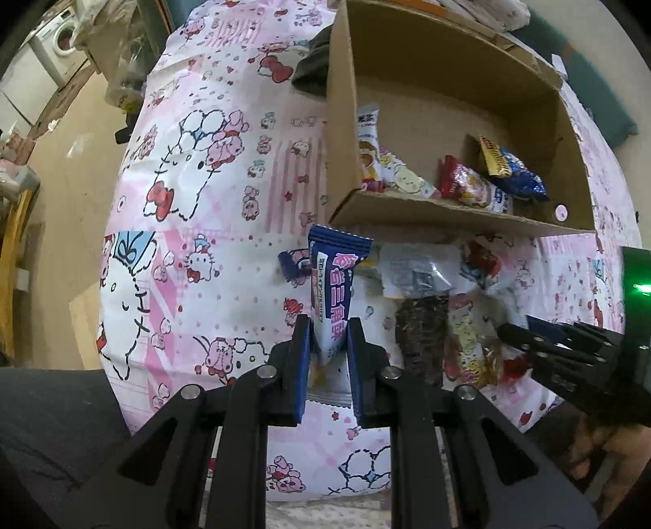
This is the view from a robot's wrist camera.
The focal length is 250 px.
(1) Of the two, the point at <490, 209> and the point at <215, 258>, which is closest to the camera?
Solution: the point at <215, 258>
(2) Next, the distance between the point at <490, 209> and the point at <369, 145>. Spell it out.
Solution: fifteen centimetres
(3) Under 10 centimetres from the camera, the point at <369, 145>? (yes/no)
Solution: no
